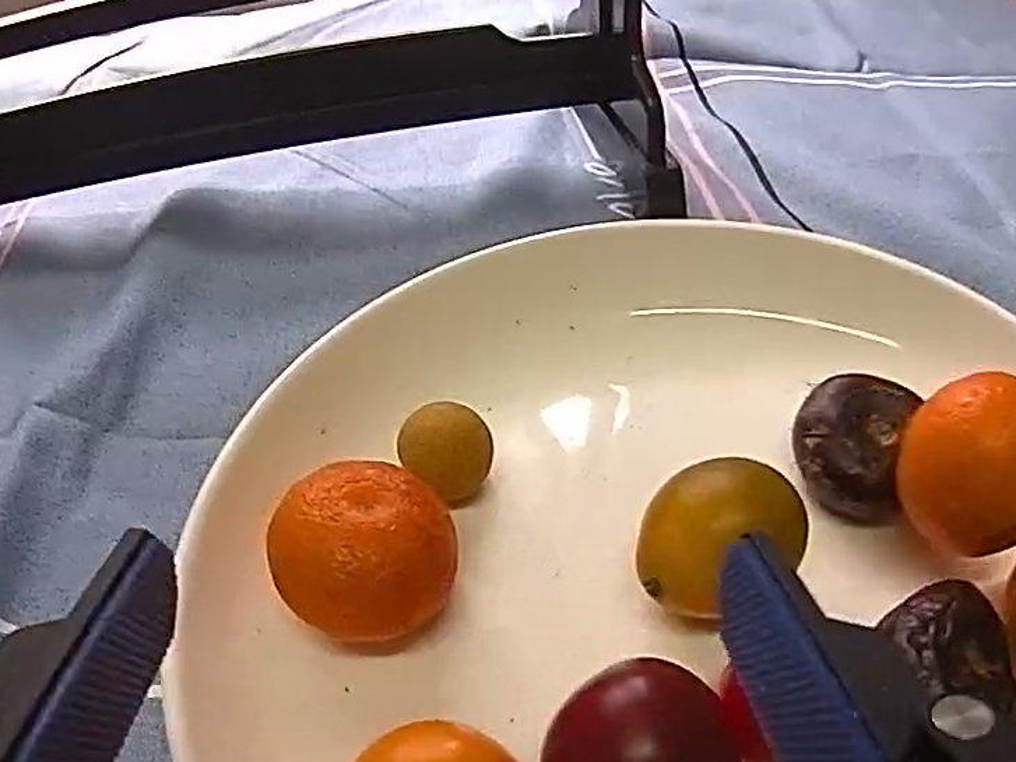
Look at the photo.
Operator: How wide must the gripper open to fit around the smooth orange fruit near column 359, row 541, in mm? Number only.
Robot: 43
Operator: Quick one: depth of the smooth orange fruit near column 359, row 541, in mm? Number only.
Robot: 182
